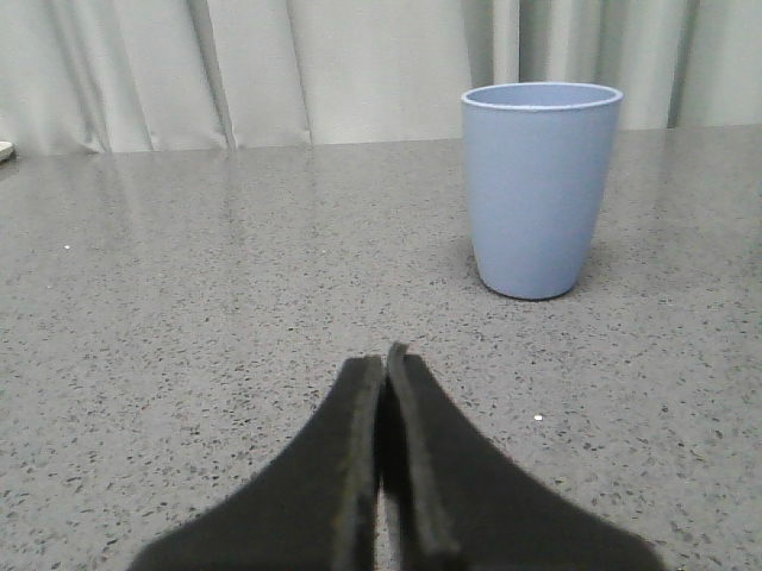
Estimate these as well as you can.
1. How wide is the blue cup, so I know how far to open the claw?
Just about 6.7 cm.
